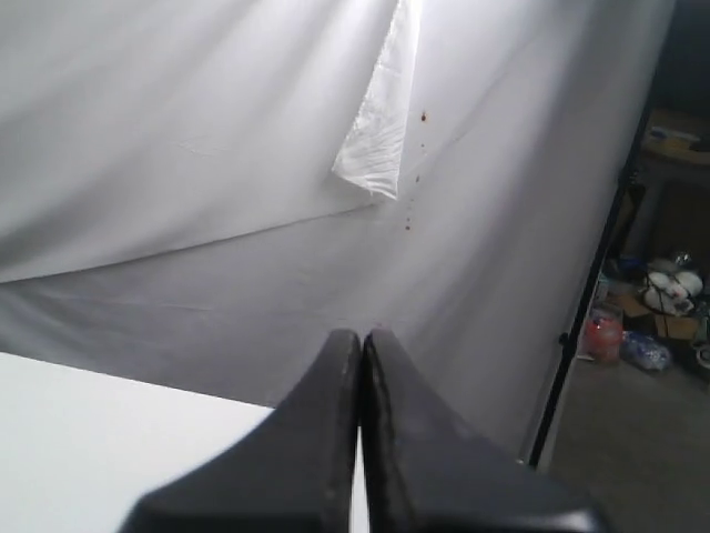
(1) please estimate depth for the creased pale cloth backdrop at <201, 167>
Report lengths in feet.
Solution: 4.1 feet
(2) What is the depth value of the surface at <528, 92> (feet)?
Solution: 4.0 feet
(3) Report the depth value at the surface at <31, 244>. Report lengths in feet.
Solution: 4.3 feet
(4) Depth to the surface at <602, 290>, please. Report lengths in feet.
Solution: 10.6 feet
